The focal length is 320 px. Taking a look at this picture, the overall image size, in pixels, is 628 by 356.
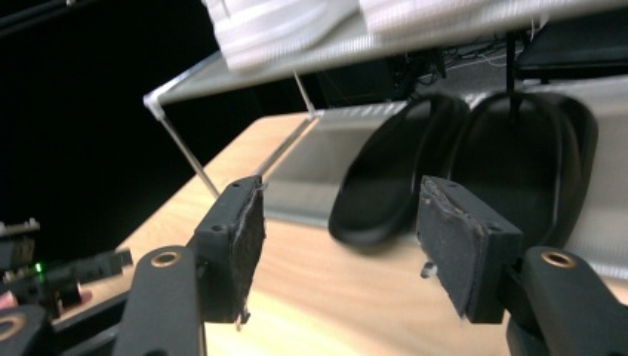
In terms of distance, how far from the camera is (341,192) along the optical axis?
350 mm

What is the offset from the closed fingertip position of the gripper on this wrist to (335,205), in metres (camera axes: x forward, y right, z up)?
(0.224, 0.014, -0.022)

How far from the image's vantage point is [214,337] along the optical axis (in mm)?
314

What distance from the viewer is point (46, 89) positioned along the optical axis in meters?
0.989

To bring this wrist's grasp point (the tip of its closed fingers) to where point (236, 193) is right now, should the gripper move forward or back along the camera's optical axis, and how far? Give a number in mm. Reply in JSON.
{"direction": "back", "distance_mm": 23}

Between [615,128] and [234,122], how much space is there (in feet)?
4.710

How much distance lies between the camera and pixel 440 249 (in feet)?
0.292

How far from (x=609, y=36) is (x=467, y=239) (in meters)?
1.094

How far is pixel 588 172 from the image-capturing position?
243 millimetres

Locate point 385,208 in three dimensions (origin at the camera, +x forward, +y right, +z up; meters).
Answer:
(0.302, 0.068, -0.029)

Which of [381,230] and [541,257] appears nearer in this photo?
[541,257]

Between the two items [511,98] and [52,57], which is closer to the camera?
[511,98]

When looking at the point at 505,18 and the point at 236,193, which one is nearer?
the point at 236,193

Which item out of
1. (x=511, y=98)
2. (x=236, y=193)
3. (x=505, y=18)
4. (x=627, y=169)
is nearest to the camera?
(x=236, y=193)

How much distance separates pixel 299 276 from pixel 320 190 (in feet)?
0.420

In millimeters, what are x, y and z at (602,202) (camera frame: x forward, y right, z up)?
(253, 228, -19)

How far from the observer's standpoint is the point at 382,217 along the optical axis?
11.64 inches

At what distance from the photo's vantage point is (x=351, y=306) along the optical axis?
11.01 inches

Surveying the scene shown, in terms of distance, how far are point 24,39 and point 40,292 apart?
994 mm

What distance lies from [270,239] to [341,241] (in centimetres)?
12.5

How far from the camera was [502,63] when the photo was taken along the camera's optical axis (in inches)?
67.74

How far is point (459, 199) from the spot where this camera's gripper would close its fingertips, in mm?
40

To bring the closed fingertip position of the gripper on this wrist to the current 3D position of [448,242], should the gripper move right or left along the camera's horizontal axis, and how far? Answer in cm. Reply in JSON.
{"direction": "right", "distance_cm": 2.7}

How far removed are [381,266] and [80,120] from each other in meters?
1.167

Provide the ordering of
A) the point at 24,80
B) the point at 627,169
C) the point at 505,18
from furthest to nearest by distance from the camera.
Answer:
1. the point at 24,80
2. the point at 627,169
3. the point at 505,18

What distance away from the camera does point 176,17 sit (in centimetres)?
131.8

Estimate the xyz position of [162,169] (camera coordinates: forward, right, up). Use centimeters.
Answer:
(129.7, -61.2, 3.2)
